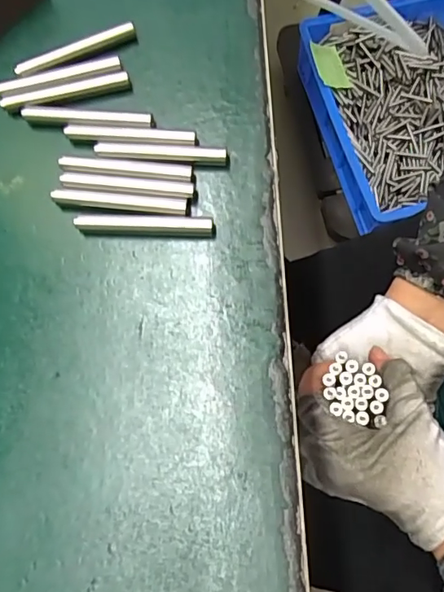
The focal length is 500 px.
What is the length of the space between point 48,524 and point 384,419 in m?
0.187

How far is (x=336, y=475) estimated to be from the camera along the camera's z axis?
0.970ft

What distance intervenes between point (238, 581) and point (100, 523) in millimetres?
54

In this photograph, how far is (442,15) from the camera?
35.69 inches

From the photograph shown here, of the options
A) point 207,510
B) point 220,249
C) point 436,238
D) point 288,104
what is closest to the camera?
point 207,510

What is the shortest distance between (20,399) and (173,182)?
0.348 feet

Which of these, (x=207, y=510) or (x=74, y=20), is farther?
(x=74, y=20)

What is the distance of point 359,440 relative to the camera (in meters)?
0.286

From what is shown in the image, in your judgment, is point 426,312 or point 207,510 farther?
point 426,312

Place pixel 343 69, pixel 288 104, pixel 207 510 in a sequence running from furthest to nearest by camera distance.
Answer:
pixel 288 104 > pixel 343 69 > pixel 207 510

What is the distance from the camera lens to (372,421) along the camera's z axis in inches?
11.70

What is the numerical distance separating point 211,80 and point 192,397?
0.473ft

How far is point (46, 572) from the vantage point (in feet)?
0.636

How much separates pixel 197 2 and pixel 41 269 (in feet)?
0.502

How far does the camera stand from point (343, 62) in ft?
2.899

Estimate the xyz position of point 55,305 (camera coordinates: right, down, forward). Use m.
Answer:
(-0.068, 0.003, 0.214)

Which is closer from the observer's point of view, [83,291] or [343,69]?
[83,291]

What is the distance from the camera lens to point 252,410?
19.9 centimetres

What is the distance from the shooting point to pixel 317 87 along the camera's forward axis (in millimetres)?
895

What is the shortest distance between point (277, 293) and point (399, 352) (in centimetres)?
15.1

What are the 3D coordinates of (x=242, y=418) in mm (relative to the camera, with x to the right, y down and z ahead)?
(9, 47, 198)

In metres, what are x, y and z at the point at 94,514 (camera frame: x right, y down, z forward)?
(-0.046, 0.080, 0.196)

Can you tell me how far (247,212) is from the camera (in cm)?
21.7
